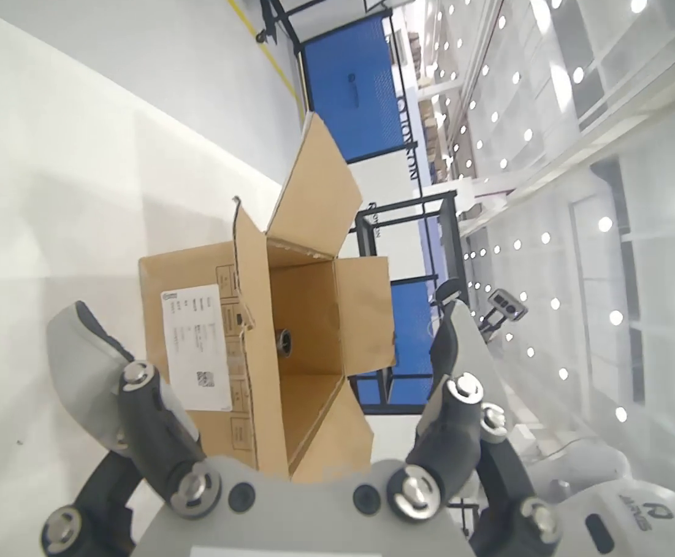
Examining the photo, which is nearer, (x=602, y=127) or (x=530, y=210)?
(x=602, y=127)

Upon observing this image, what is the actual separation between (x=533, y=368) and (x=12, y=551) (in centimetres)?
701.6

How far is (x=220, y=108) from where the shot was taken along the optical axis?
1.651 m

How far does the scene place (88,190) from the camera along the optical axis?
263 mm

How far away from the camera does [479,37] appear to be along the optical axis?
4.435 metres

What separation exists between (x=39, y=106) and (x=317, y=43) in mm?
3935

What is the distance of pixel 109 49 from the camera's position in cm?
96.5

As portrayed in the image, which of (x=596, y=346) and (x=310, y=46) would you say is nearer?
(x=310, y=46)

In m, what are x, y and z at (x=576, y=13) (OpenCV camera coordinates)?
(2.945, -3.246, 3.591)

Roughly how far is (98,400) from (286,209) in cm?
24.8

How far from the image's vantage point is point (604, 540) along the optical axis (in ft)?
1.166

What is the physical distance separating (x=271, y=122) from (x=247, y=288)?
8.619 feet

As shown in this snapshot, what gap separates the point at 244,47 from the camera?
6.821 feet

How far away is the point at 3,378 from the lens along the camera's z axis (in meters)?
0.174

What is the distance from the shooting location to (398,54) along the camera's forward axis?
125.50 inches

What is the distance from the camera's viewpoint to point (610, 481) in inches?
18.27

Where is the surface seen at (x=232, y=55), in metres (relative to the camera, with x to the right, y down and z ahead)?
(-0.691, -1.479, 1.880)

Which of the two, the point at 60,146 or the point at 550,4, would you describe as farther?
the point at 550,4

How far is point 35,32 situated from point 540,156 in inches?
233.01

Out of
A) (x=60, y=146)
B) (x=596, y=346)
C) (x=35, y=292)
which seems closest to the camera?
(x=35, y=292)

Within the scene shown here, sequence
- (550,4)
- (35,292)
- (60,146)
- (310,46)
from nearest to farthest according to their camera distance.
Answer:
(35,292)
(60,146)
(310,46)
(550,4)

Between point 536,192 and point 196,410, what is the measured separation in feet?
21.627

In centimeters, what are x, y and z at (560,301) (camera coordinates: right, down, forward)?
(375.4, 38.7, 518.6)
